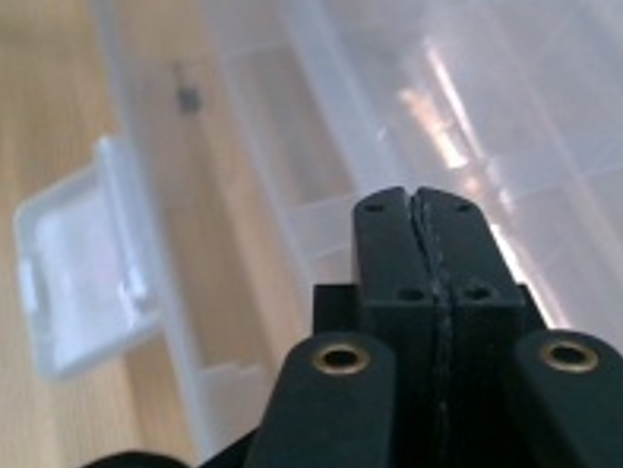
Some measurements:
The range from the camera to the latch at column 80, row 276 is 24.0 cm.
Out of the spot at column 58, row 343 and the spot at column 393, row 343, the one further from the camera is the spot at column 58, row 343.
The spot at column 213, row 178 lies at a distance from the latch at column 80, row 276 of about 11.6 cm.
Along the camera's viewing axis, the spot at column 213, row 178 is 34.4 cm out.
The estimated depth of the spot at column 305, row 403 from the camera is 6.4 cm.
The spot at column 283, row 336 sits 30.5 cm from the camera.
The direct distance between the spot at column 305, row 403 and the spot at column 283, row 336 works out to 24.3 cm.
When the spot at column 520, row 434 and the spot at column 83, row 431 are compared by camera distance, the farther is the spot at column 83, row 431.
